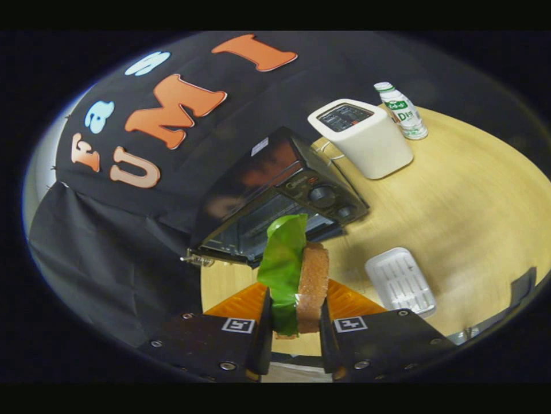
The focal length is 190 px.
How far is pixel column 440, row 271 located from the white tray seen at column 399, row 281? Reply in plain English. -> approx 6.9 cm
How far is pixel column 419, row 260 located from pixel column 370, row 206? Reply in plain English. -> approx 15.4 cm
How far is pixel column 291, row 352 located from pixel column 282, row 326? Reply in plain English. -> approx 32.7 cm
